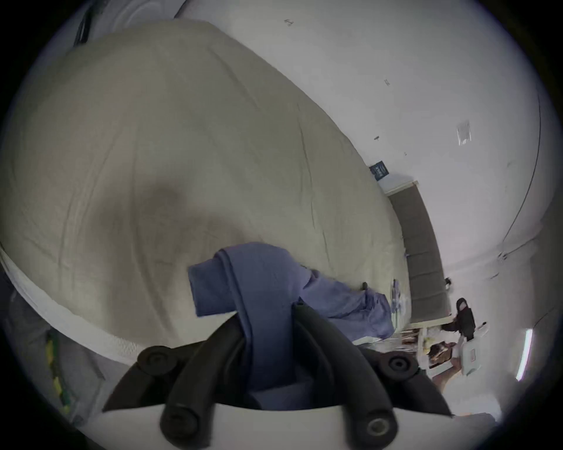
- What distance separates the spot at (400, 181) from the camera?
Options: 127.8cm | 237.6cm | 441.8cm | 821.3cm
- 127.8cm
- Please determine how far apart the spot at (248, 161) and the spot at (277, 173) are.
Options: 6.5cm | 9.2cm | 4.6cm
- 6.5cm
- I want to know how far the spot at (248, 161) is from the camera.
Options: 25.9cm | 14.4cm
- 25.9cm
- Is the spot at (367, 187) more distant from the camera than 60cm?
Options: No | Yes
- Yes
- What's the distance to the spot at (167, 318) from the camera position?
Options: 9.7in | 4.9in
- 4.9in
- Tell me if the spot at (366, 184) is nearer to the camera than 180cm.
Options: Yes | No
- Yes
